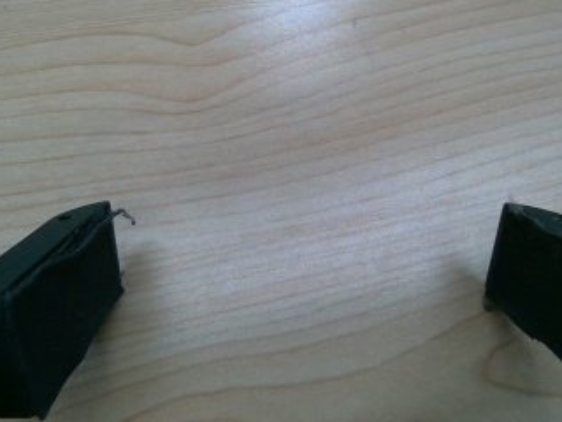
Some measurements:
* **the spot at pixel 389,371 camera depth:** 3.6 inches
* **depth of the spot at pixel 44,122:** 4.7 inches
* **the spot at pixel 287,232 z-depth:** 4.1 inches
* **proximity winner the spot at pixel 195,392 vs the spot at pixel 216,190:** the spot at pixel 195,392
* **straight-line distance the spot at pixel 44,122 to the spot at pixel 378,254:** 4.3 inches
